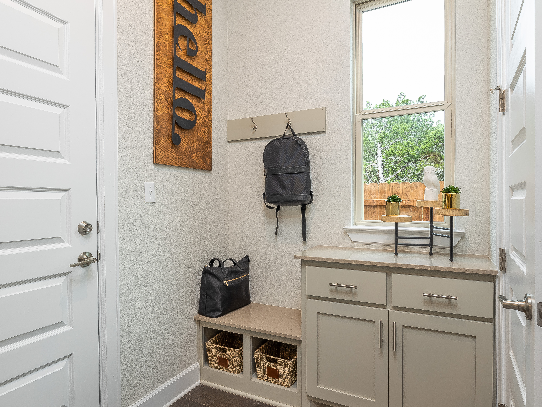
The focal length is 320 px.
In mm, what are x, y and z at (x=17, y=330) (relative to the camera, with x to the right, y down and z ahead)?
(-928, 467, 1147)

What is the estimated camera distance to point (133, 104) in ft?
5.40

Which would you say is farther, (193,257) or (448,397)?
(193,257)

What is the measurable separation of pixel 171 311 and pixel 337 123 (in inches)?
62.6

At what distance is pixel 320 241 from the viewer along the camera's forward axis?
2165 mm

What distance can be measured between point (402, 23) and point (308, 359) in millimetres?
2158

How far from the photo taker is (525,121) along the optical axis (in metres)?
0.87

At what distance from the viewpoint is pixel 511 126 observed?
44.6 inches

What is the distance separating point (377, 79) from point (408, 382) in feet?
5.92

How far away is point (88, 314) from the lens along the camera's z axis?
1.39m

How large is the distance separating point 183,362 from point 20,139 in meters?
1.50

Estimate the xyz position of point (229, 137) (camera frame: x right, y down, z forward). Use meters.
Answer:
(-0.32, -0.50, 2.45)

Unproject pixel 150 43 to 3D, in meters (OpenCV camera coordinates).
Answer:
(-0.66, -0.88, 1.76)

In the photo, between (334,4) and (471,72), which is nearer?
(471,72)

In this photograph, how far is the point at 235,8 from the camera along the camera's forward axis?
97.6 inches

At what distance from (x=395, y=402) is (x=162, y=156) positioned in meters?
1.76

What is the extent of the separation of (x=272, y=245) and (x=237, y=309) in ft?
1.68

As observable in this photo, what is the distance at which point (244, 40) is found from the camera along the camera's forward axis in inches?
96.4

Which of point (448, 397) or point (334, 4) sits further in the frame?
point (334, 4)

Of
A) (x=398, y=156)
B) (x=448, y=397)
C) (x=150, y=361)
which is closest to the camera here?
(x=448, y=397)

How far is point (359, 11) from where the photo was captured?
7.18ft

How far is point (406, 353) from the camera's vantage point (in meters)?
1.49

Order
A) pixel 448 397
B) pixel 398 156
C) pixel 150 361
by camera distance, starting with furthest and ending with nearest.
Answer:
pixel 398 156 > pixel 150 361 > pixel 448 397
